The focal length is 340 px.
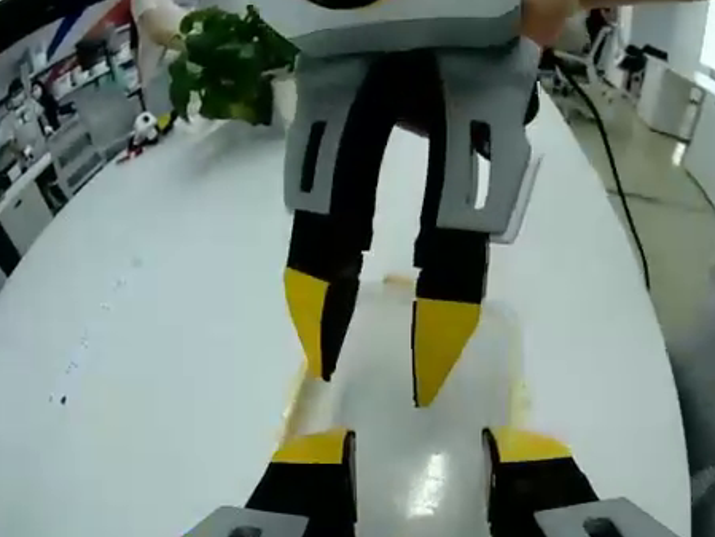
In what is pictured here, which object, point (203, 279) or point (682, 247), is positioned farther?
point (682, 247)

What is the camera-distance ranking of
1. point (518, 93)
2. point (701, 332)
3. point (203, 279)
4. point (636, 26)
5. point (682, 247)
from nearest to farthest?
point (518, 93) → point (701, 332) → point (203, 279) → point (682, 247) → point (636, 26)

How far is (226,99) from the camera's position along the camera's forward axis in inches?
20.19

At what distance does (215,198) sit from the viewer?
461 millimetres

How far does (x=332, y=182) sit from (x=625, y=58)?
4637 mm

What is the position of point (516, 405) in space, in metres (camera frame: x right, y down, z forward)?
(0.106, 0.095, 0.199)

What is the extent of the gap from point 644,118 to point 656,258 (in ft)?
8.064

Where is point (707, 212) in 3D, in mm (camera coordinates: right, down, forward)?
(2501, -441, 1424)

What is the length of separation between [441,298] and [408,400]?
145 millimetres

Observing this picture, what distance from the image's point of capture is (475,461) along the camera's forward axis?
184 millimetres

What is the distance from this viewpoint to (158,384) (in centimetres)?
26.0

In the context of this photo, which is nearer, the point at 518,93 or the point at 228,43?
the point at 518,93

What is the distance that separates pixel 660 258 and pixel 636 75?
10.202ft

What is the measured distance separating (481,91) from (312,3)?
5.9 centimetres

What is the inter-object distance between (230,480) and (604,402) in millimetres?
282

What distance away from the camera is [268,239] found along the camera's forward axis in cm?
37.2

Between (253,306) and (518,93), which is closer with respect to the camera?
(518,93)

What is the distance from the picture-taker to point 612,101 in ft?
9.742

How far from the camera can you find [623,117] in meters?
2.597

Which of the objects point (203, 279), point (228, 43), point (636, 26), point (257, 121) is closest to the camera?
point (203, 279)

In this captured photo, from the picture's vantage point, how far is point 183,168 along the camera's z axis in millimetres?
571

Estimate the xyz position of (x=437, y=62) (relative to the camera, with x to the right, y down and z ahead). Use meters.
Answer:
(0.023, -0.069, 0.095)

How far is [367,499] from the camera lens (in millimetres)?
179
